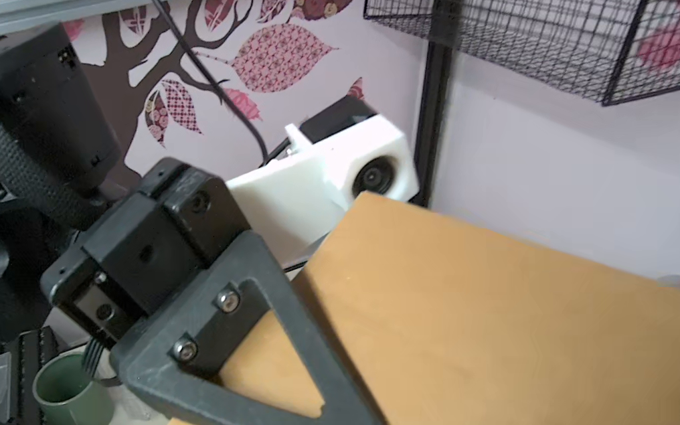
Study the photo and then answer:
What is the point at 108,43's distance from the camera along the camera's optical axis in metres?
0.564

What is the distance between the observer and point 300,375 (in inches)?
5.20

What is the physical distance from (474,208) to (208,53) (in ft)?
1.731

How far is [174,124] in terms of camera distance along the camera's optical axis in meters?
0.652

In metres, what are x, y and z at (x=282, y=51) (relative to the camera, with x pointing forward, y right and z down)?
(0.699, -0.093, -0.221)

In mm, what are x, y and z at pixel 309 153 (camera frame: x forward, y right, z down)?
(184, -14, -21)

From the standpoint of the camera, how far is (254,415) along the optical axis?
12.0 cm

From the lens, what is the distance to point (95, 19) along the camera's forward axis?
545 millimetres

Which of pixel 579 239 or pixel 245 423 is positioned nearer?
pixel 245 423

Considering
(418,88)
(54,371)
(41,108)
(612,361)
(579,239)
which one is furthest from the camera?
(418,88)

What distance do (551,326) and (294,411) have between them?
2.76 inches

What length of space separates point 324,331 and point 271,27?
61.1 cm

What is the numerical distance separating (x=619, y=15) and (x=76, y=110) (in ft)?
1.893

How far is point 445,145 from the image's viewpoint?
2.999 ft

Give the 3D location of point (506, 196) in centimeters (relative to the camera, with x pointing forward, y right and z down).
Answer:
(81.5, 26.2, -1.9)

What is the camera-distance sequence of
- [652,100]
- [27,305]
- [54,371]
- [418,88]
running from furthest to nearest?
[418,88] → [652,100] → [54,371] → [27,305]

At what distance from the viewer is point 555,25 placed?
24.60 inches

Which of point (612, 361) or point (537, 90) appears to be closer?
point (612, 361)

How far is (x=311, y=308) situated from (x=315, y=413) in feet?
0.118

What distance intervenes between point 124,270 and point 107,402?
0.503 metres

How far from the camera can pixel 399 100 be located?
2.804 ft

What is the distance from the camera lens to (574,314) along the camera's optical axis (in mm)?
122

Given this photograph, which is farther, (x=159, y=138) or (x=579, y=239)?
(x=579, y=239)
